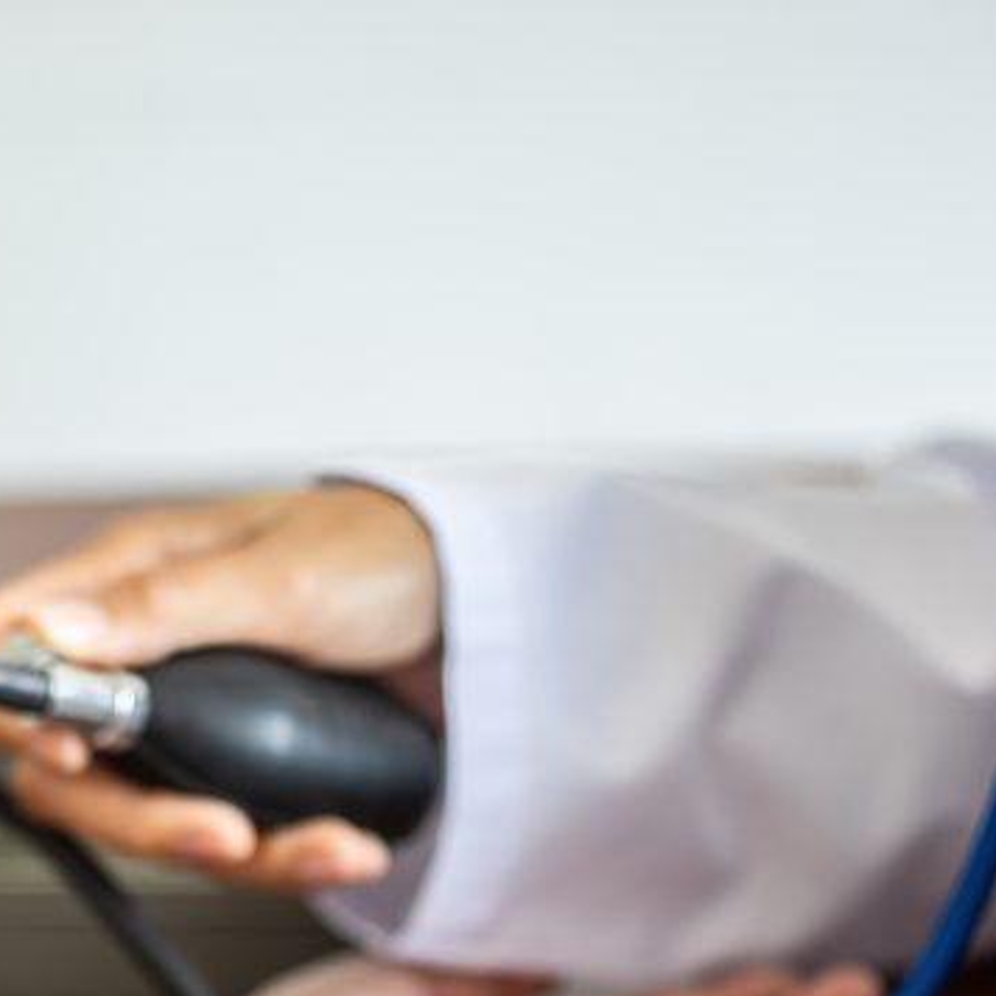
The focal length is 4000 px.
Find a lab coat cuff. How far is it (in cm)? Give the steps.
Pixel: (474, 728)
Opposite edges: (440, 963), (474, 460)
Span in the image = √((474 − 440)² + (963 − 460)²) = 504 px
Actual span ≈ 12.3 cm
Depth = focal length × actual span / span in the image = 4000 × 12.3 / 504 = 97.6 cm
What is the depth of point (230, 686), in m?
0.90
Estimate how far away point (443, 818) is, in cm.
97.3
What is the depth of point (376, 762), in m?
0.94
